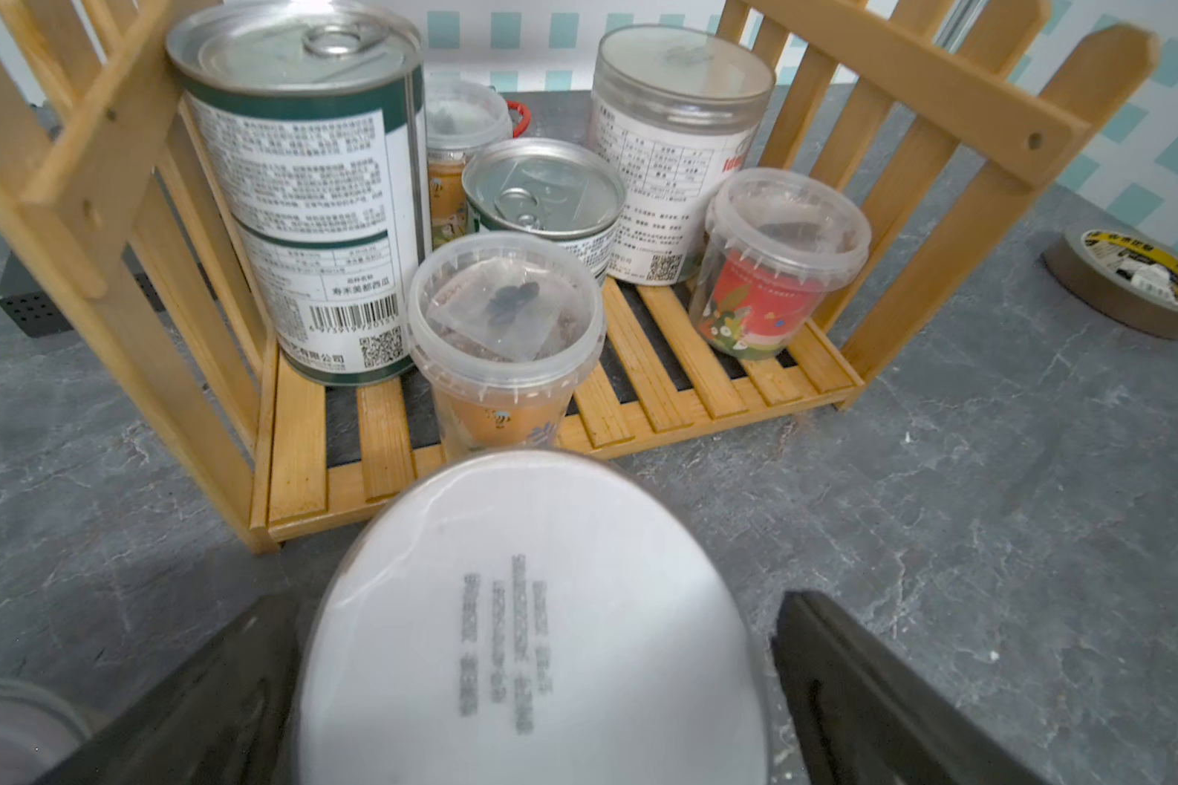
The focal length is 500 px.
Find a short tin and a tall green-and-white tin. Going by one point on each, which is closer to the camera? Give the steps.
Short tin: at (544, 193), depth ~ 22.5 cm
Tall green-and-white tin: at (305, 204), depth ~ 15.2 cm
Depths: 15.2 < 22.5
Closer to the camera: tall green-and-white tin
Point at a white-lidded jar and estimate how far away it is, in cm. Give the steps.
Position in the image: (674, 143)
Edge pixels: (589, 130), (725, 178)
Apparent span = sqrt((725 - 589)**2 + (178 - 130)**2) = 144 px
Physical span ~ 6.8 cm
Depth = focal length * physical span / apparent span = 500 * 6.8 / 144 = 23.6 cm
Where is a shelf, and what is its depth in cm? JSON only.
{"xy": [105, 165], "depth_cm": 10.3}
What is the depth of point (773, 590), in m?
0.202
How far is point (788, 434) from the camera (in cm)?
25.3
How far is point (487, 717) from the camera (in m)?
0.085
